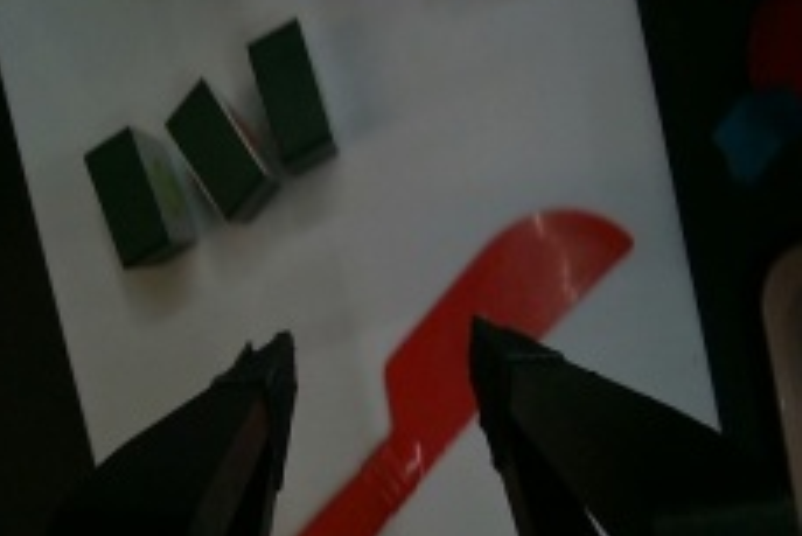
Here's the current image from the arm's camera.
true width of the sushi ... 0.02 meters
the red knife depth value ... 0.24 meters
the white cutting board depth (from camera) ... 0.23 meters
